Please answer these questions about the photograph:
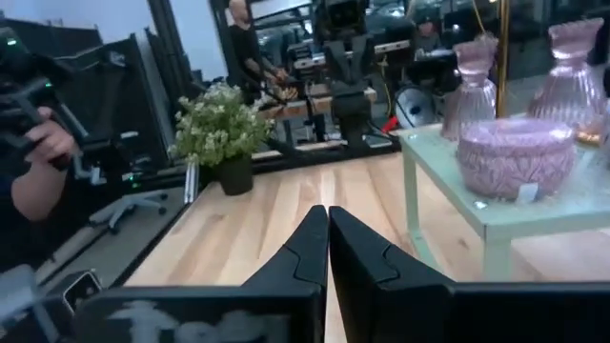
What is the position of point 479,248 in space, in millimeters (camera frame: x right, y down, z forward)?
(205, 91, 356)

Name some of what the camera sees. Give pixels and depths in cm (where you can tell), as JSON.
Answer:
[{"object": "person", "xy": [39, 151]}, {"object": "lavender holder", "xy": [516, 156], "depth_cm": 17.7}]

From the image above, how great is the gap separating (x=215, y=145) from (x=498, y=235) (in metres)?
0.46

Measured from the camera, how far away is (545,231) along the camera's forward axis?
0.17 metres

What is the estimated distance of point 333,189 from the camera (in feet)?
1.91

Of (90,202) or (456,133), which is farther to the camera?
(90,202)

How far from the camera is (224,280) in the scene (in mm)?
389

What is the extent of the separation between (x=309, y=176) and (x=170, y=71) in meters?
0.37

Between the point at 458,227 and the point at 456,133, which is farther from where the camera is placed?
the point at 458,227

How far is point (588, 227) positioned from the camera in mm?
173

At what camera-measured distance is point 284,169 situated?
2.383 ft

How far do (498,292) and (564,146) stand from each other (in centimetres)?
19.1

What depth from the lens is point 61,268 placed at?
2006 millimetres

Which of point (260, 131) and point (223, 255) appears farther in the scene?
point (260, 131)

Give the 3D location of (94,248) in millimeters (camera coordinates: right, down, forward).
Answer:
(-1432, 542, 2124)

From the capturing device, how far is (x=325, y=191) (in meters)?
0.58

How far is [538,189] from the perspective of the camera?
7.08 inches

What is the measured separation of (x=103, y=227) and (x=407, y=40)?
8.895 ft
